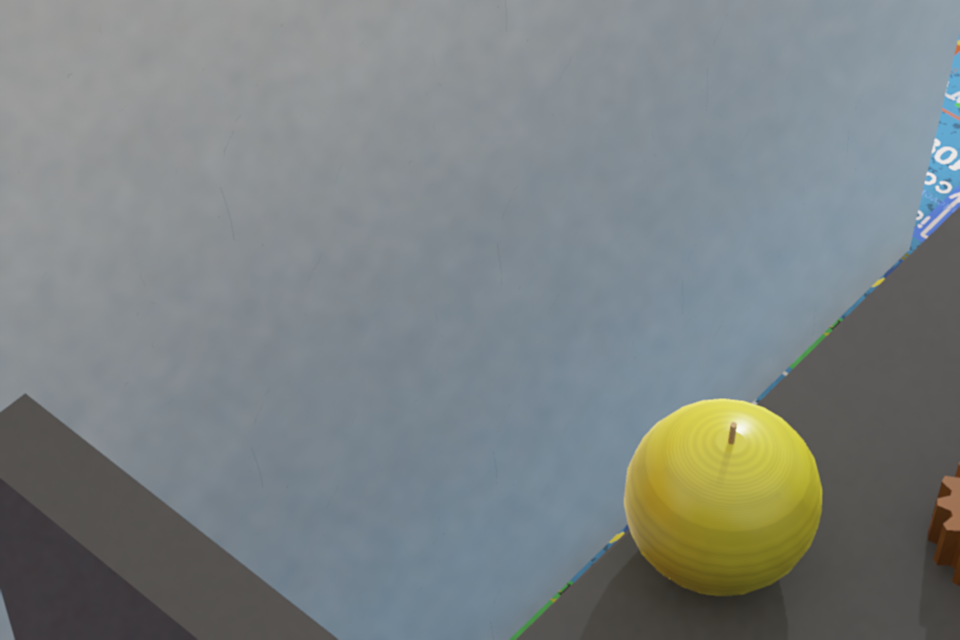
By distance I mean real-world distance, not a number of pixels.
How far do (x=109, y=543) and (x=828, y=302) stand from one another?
61.98 inches

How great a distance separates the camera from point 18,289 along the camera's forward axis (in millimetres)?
1051

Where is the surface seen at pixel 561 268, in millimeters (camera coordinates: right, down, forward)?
(57, -36, 1517)

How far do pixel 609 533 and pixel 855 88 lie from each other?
1.414 ft

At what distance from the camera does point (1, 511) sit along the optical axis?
0.508 metres

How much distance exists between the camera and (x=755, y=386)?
196.7cm

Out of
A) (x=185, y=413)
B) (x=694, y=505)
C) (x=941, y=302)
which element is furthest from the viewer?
(x=185, y=413)

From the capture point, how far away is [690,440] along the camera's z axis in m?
0.795

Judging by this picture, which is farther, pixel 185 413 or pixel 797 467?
pixel 185 413

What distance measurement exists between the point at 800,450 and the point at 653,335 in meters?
0.912

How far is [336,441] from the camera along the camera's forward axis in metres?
1.390

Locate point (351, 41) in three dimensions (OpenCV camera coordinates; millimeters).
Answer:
(-69, -149, 1163)

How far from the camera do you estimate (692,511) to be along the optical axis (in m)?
0.784

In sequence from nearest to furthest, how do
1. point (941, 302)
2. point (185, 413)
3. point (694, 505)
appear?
point (694, 505), point (941, 302), point (185, 413)

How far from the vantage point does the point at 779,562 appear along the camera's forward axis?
2.604 ft

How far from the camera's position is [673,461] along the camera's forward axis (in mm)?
792

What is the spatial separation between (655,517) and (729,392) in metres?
1.138

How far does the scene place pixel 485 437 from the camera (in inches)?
61.66

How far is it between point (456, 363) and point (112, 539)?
3.234ft

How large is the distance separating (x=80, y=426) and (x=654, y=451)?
448mm

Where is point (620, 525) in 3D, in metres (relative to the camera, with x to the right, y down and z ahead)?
(0.121, 0.178, 1.883)

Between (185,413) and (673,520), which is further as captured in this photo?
(185,413)

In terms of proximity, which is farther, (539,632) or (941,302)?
(941,302)
